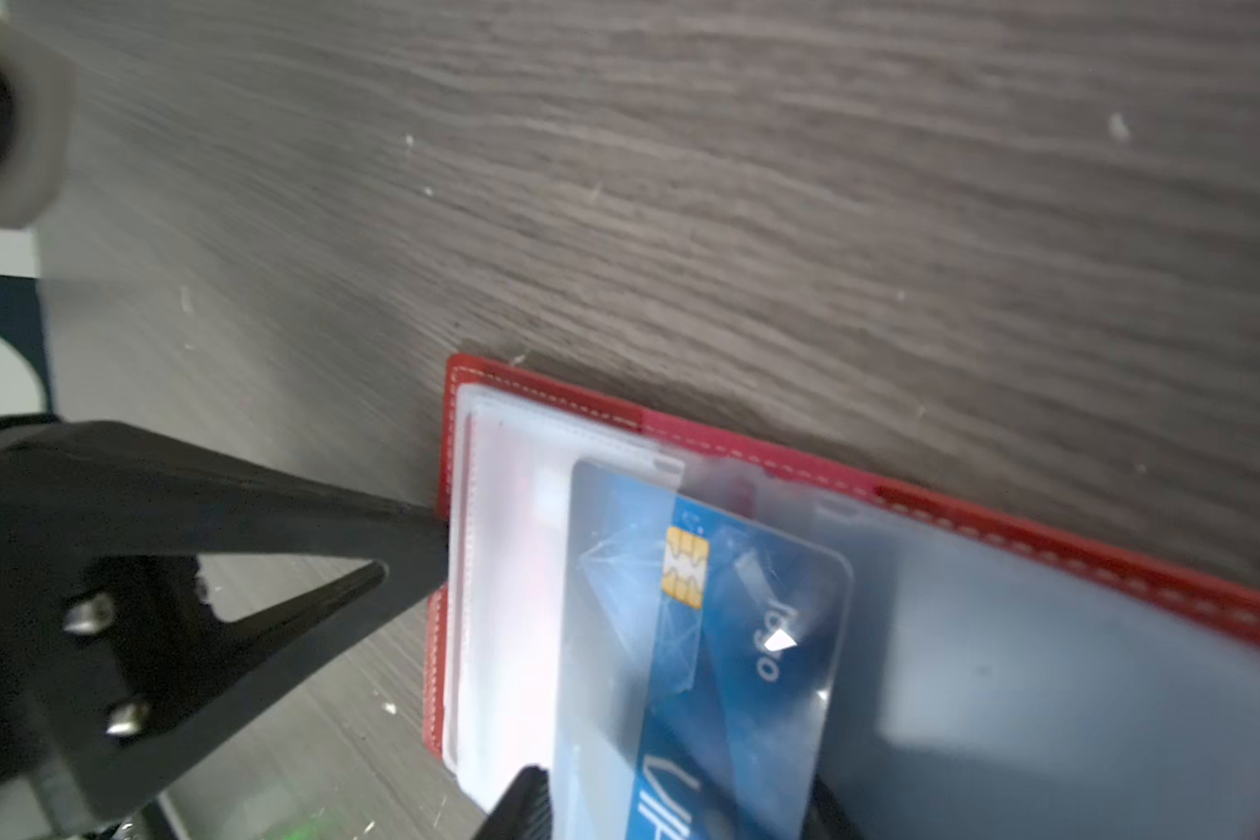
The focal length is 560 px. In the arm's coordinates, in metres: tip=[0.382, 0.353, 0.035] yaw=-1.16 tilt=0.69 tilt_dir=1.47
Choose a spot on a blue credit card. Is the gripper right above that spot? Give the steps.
Blue credit card: at (701, 586)
Where the gripper would land: (670, 792)
Error right in the picture ≈ 0.007 m
Error up in the picture ≈ 0.035 m
Picture right, in the arm's axes = (cos(yaw), sin(yaw)) = (cos(-1.16), sin(-1.16)) = (0.399, -0.917)
Picture up, in the arm's axes = (-sin(yaw), cos(yaw)) = (0.917, 0.399)
Move = error right · picture right + error up · picture up = 0.007 · (0.399, -0.917) + 0.035 · (0.917, 0.399) = (0.035, 0.008) m
Goal = tip + move = (0.382, 0.353) + (0.035, 0.008) = (0.417, 0.361) m
Distance to move = √(0.035² + 0.008²) = 0.036 m
Lined up (within 0.02 m)? 0.036 ≥ 0.02, so no
